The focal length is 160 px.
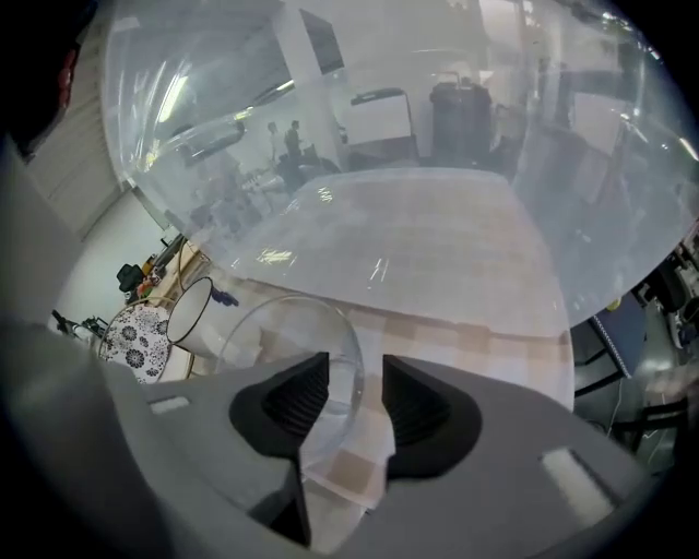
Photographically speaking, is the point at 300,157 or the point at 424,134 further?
the point at 300,157

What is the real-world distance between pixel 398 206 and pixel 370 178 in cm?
18.4

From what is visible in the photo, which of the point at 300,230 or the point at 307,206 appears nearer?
the point at 300,230

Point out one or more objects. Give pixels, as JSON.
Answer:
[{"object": "clear glass cup", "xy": [298, 325]}, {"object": "white cup", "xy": [194, 318]}]

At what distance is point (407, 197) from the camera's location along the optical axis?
0.318m

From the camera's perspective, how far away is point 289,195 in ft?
1.654

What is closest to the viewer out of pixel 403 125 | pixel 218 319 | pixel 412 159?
pixel 218 319

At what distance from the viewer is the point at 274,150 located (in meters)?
0.383

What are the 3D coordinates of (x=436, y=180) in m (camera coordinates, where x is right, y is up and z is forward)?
(0.191, 0.220, 0.333)

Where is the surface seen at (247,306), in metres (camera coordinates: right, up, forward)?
(-0.175, -0.052, 0.239)

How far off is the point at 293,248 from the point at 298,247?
0.040 ft

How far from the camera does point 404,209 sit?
297mm

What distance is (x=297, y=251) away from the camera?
11.94 inches

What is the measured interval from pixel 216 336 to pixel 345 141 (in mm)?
499

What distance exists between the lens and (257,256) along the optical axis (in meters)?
0.333

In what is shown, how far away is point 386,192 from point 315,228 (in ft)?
0.594

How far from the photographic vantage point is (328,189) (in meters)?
0.451

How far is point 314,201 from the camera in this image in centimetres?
42.7
